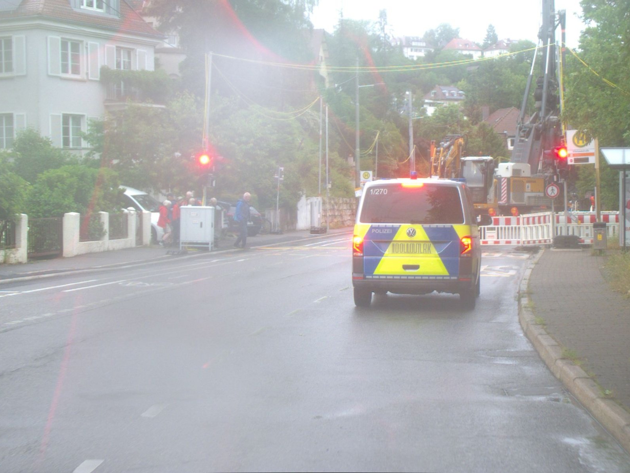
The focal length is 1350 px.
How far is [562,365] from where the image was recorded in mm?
12535

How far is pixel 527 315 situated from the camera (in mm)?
19397

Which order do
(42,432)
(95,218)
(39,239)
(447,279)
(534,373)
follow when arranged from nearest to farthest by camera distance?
(42,432) → (534,373) → (447,279) → (39,239) → (95,218)

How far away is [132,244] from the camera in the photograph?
130 feet

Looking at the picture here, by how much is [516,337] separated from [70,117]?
40.4 meters

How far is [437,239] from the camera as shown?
19581mm

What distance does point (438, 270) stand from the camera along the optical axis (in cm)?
1956

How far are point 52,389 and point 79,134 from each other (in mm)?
44983

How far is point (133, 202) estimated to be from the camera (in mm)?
40538

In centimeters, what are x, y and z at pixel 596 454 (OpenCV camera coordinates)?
(176, 135, 844)

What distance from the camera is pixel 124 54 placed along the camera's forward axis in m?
57.5

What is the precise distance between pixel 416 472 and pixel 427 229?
39.2 feet

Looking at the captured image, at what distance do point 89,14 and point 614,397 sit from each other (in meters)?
47.9

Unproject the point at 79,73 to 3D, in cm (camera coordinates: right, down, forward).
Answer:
(-959, -656, 5483)

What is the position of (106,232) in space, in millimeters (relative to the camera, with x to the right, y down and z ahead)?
(-5801, -119, 37595)

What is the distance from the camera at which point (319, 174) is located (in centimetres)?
7363

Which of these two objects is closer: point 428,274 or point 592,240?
point 428,274

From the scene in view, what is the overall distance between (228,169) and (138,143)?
6.59 m

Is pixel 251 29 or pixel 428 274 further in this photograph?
pixel 251 29

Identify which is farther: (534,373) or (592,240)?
(592,240)

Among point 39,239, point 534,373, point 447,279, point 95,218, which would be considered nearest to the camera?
point 534,373

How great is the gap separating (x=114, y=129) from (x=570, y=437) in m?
40.5

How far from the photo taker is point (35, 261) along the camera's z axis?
3208 cm
